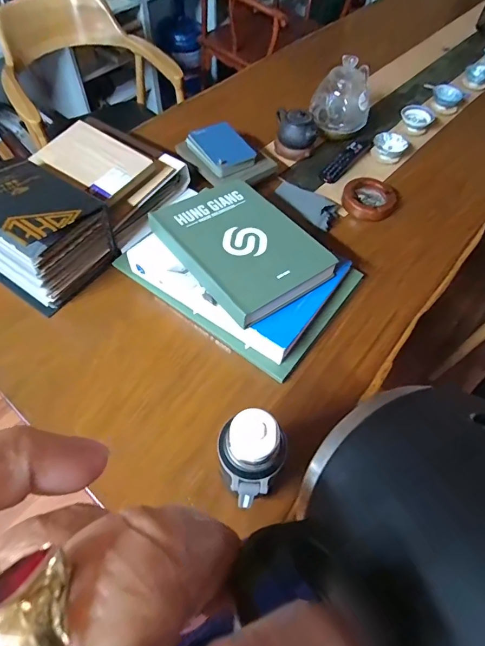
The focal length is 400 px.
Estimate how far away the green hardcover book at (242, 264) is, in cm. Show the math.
Endpoints: (199, 192), (295, 300)
Actual span ≈ 26.5 cm
Apparent span = √((295 − 199)² + (300 − 192)²) = 144 px
Depth = focal length × actual span / apparent span = 400 × 26.5 / 144 = 73.6 cm
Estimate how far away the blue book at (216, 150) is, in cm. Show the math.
Endpoints: (195, 130), (238, 172)
Actual span ≈ 13.6 cm
Apparent span = √((238 − 195)² + (172 − 130)²) = 60 px
Depth = focal length × actual span / apparent span = 400 × 13.6 / 60 = 90.7 cm
